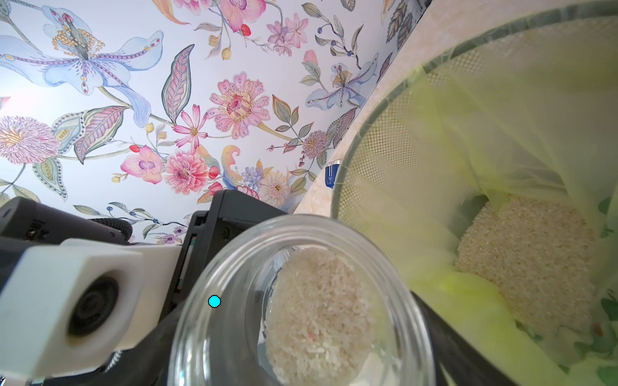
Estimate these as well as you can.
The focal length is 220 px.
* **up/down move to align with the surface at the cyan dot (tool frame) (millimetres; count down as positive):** -12
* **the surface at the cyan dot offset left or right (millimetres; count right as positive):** -35
